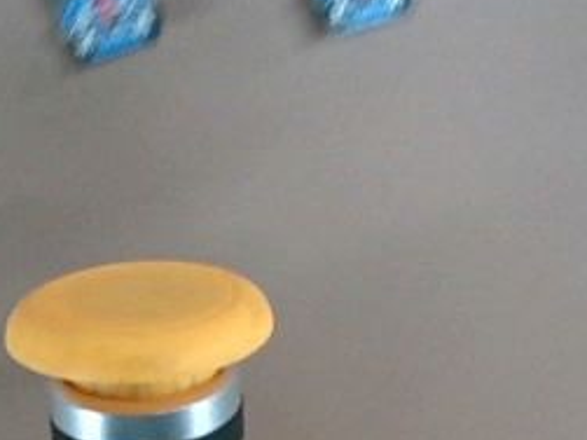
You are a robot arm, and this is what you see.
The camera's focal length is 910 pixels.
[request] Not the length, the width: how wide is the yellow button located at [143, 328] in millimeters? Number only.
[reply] 38
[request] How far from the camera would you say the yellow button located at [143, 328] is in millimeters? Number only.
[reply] 128
